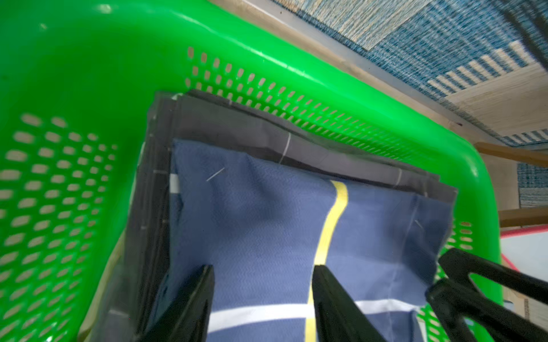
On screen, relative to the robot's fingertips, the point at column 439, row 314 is lower.
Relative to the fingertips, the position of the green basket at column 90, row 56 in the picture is higher.
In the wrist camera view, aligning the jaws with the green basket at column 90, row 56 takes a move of 7.9 centimeters to the left and 9.1 centimeters up.
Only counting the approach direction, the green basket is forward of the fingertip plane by 3.6 centimeters.
